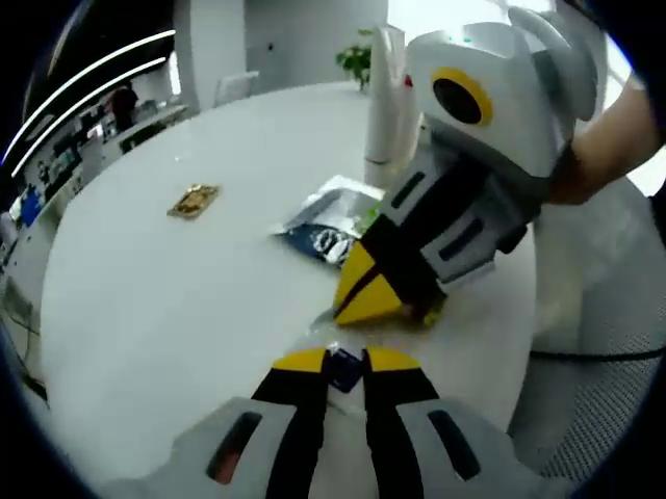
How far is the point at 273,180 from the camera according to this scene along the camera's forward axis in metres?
0.260

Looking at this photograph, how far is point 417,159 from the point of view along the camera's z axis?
0.389ft

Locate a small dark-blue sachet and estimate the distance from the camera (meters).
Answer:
(343, 371), 0.116 meters

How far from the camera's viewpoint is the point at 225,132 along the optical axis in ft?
1.425

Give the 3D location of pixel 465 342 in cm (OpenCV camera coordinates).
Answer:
(9.0, 6.7, 12.7)

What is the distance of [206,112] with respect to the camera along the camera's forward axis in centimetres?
71.1

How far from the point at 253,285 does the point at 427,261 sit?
12.4cm

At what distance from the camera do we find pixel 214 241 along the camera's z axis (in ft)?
0.621

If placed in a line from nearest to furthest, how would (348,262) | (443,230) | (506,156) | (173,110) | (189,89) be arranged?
(506,156) → (443,230) → (348,262) → (173,110) → (189,89)

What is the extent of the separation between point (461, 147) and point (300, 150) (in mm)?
286

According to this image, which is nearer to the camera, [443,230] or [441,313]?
[443,230]

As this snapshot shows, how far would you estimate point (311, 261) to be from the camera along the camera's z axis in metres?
0.175

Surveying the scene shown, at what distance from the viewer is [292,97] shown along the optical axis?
0.741 m

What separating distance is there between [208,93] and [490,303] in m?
3.014

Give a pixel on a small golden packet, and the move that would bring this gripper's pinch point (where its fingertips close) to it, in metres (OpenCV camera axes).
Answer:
[195,200], offset (-0.181, -0.112, 0.112)

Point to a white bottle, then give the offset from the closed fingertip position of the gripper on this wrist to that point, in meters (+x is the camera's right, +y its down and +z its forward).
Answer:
[390, 99], offset (0.053, -0.193, 0.048)

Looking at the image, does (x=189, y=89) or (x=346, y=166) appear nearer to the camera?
(x=346, y=166)

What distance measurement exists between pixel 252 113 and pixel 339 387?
722 mm

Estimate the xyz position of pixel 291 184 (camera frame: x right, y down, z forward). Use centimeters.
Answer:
(-5.5, -7.6, 25.3)

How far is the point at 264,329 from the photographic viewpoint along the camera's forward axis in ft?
0.447
